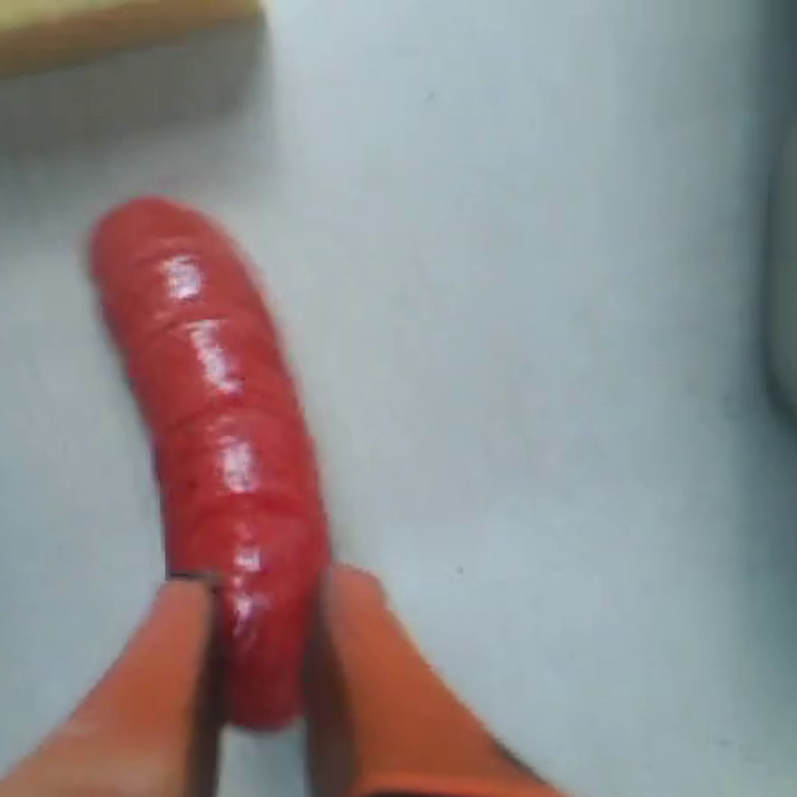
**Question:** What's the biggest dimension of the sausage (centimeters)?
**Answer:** roughly 9.4cm

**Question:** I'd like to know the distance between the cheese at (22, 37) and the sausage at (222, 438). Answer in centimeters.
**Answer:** roughly 7.0cm

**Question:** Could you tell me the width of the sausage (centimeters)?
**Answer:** roughly 2.7cm

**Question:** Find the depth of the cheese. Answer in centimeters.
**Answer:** roughly 14.0cm

